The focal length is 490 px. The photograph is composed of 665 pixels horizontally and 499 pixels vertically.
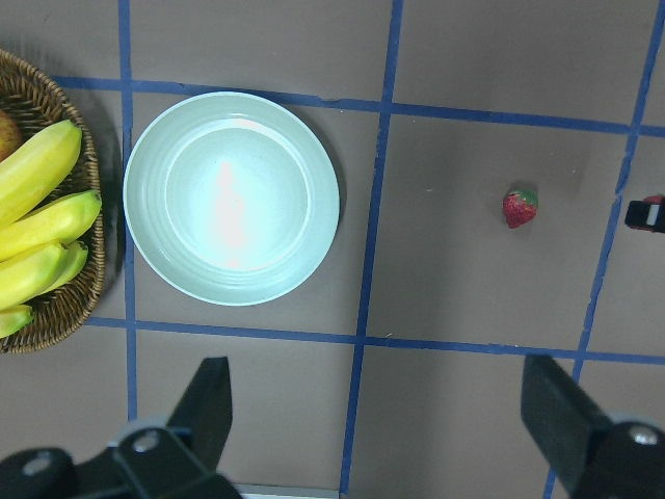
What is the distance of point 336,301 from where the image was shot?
500mm

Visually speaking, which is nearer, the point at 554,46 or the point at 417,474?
the point at 554,46

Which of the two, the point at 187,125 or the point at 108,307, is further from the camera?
the point at 108,307

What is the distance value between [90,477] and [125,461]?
0.41 inches

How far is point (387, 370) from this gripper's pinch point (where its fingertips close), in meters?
0.377

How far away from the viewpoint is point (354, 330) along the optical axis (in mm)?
509

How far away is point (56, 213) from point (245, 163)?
16.5 cm

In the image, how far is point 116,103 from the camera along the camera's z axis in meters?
0.446

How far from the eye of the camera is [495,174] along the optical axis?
0.470 m

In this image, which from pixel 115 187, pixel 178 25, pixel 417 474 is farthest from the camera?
pixel 417 474

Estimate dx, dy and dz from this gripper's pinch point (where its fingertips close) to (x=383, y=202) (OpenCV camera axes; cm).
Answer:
(3.1, -8.3, 31.5)

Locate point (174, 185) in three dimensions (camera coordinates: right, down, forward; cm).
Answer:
(-15.7, -5.9, 45.7)

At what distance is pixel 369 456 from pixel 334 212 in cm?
28.9

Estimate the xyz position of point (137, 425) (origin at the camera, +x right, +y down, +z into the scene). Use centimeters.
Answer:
(-22.1, 19.3, 52.7)

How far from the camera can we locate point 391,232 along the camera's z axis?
0.482 m

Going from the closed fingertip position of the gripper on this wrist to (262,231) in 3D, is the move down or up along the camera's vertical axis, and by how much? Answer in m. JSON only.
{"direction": "up", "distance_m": 0.055}

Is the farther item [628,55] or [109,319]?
[109,319]

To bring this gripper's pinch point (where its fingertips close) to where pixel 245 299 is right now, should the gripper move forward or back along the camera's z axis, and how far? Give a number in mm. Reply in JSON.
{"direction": "forward", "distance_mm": 315}

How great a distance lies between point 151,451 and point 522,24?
0.462 m

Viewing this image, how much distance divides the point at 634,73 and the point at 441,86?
0.591ft

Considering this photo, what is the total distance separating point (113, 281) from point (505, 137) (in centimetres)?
41.0

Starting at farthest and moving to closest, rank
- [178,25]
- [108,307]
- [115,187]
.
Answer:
1. [108,307]
2. [115,187]
3. [178,25]

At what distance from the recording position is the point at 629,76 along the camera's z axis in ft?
1.472

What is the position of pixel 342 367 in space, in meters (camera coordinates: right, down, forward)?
(0.002, 0.128, 0.520)

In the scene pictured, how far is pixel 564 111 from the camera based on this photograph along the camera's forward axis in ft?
1.495

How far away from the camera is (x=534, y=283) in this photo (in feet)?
1.640

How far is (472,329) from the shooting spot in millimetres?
512
